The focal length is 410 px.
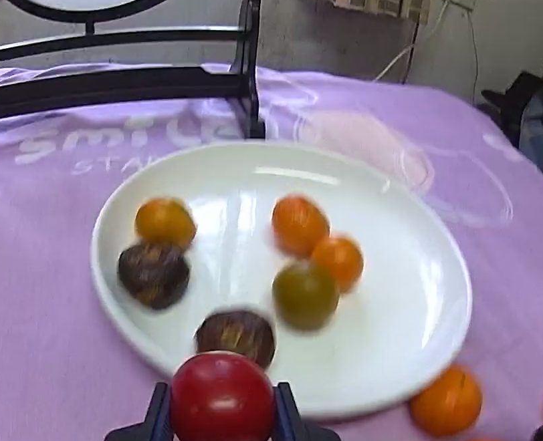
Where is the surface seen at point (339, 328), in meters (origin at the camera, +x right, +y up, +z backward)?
(0.043, -0.066, -0.247)

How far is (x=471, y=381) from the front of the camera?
0.202 m

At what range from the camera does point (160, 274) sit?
0.745ft

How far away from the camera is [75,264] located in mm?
256

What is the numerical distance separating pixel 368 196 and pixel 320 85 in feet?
0.924

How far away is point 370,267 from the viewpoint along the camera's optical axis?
0.298 m

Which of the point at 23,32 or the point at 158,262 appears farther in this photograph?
the point at 23,32

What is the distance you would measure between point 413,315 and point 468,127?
16.84 inches

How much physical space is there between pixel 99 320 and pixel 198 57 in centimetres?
95.2

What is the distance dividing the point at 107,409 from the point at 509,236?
39.5 cm

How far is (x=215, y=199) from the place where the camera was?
0.327 meters

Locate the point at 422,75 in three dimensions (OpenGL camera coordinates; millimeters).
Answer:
(480, 470, -1184)

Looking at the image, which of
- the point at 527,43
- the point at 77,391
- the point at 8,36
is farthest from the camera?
the point at 527,43

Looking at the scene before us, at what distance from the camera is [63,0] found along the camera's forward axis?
1.144 feet

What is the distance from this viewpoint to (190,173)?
33.0cm

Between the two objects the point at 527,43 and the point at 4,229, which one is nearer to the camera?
the point at 4,229

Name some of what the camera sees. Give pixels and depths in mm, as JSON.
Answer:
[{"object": "white plate", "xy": [414, 282], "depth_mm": 289}, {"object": "red tomato", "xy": [223, 405], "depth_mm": 97}]

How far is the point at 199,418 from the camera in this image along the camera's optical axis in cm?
9.6
